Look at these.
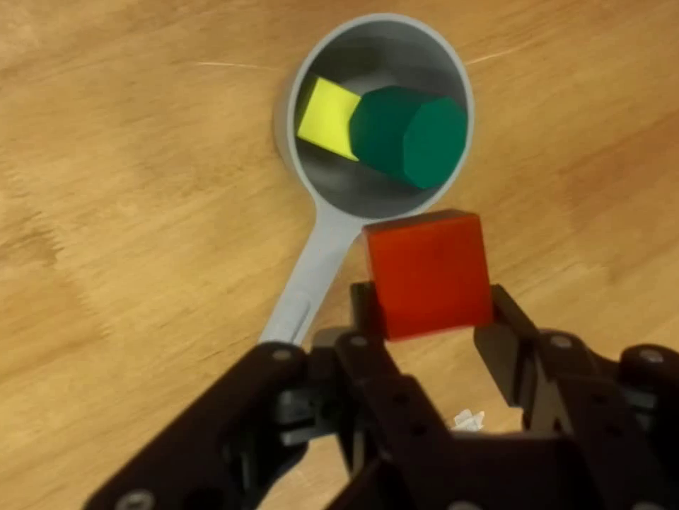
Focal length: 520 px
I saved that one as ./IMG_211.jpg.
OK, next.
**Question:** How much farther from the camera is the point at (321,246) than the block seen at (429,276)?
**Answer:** 139 mm.

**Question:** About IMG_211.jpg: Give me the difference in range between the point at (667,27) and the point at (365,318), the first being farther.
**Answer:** 188 mm.

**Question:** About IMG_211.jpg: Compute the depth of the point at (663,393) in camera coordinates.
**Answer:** 112 mm.

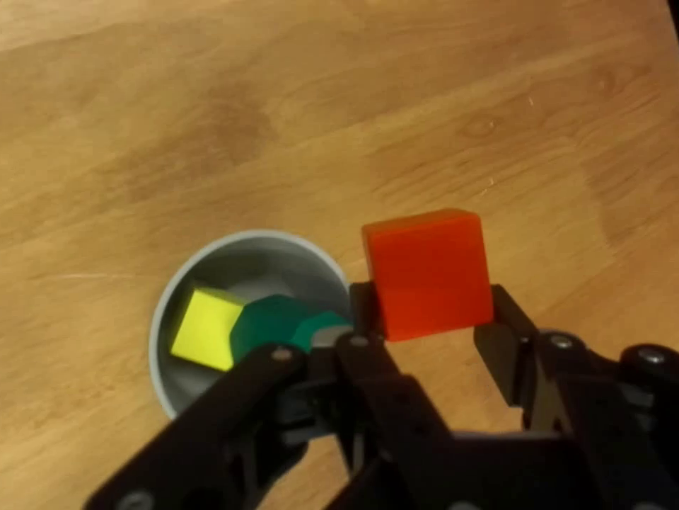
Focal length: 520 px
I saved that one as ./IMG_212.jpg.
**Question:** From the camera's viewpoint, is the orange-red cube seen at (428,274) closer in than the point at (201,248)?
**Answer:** Yes.

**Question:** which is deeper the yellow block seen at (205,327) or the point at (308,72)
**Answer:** The point at (308,72).

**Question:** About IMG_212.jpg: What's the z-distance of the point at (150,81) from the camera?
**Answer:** 242 mm.

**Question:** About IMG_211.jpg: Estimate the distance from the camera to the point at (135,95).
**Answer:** 239 mm.

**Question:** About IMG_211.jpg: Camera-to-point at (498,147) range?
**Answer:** 311 mm.

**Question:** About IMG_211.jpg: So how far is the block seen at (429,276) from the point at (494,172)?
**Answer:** 186 mm.

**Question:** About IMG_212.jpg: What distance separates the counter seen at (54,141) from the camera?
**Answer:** 224 mm.

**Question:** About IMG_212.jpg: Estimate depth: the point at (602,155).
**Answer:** 380 mm.

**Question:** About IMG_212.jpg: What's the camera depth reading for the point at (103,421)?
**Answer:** 228 mm.

